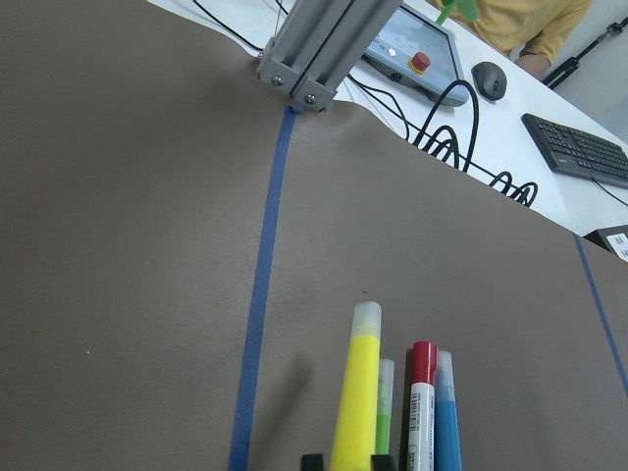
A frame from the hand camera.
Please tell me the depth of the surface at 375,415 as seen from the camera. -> 18.3 cm
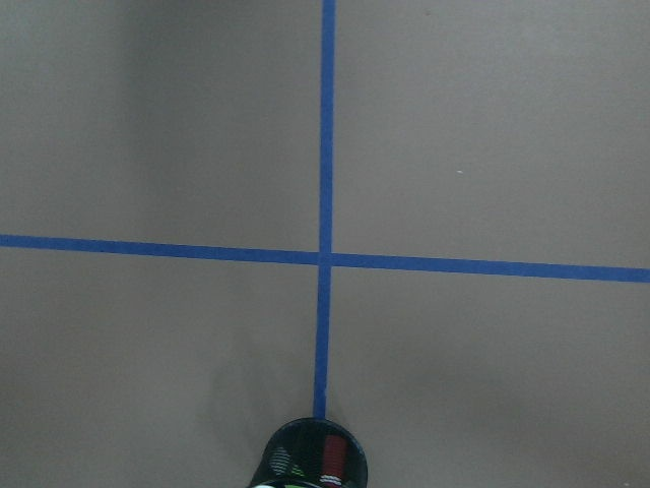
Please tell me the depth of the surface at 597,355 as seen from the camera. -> 33.8 cm
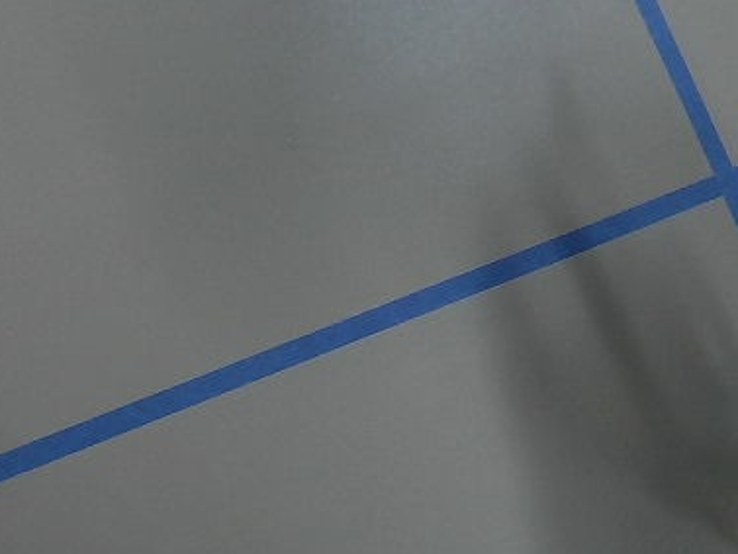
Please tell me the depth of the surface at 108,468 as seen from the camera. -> 35.7 cm
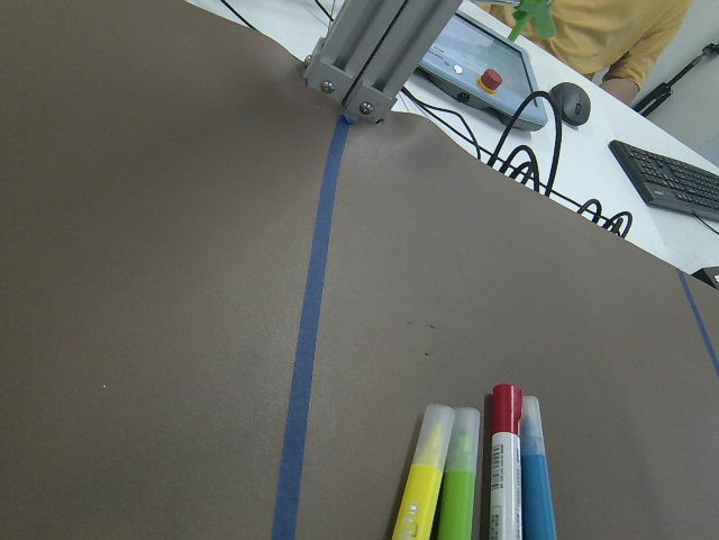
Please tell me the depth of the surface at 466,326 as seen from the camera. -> 33.4 cm
